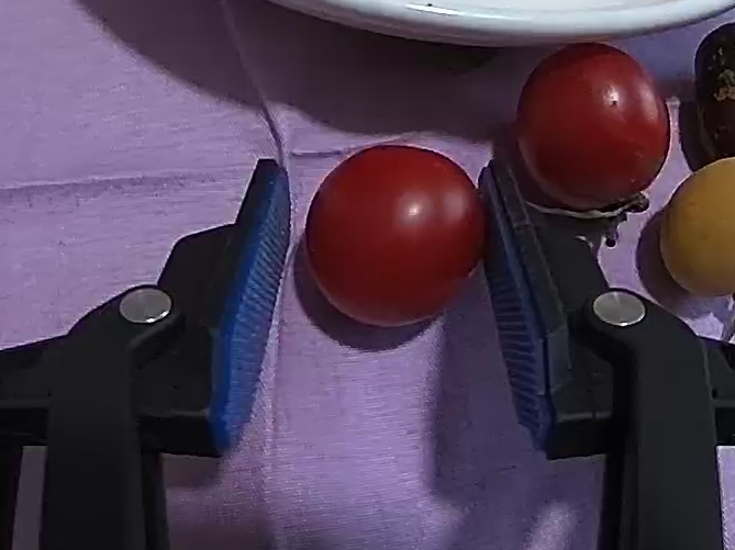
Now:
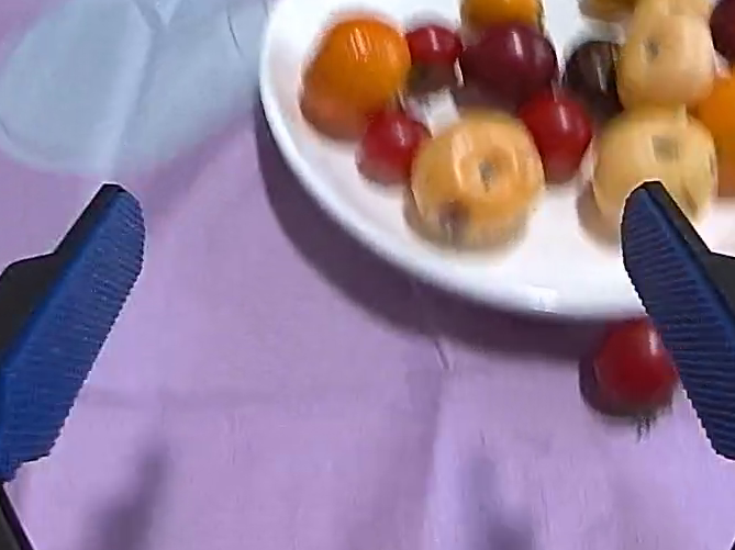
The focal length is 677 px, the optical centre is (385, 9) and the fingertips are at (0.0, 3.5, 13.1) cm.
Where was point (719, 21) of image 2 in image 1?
out of view
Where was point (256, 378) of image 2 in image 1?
out of view
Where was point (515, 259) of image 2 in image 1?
out of view
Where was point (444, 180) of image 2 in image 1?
out of view
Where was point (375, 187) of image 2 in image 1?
out of view
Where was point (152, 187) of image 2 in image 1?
out of view
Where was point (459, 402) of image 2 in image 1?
[300, 193]
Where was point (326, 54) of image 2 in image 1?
out of view
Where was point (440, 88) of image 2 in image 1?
out of view
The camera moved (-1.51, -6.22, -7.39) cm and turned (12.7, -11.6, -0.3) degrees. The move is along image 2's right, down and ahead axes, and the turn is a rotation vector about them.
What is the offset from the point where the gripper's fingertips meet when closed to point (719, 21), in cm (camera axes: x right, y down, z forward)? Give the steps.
Match in image 1: out of view, so can't triangulate
Depth ≈ 25.8 cm
Right of the camera ≈ 13.9 cm
Down from the camera ≈ 0.5 cm
Offset = (right, down, depth) − fingertips = (13.9, 0.5, 25.8) − (0.0, 3.5, 13.1) = (13.9, -3.0, 12.7) cm
Would closing now pinch that exact spot? no
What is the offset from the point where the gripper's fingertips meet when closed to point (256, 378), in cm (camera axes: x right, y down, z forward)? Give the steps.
Match in image 1: out of view, so can't triangulate
Depth ≈ 20.1 cm
Right of the camera ≈ -4.3 cm
Down from the camera ≈ 12.4 cm
Offset = (right, down, depth) − fingertips = (-4.3, 12.4, 20.1) − (0.0, 3.5, 13.1) = (-4.3, 8.9, 7.0) cm
Would closing now pinch that exact spot? no
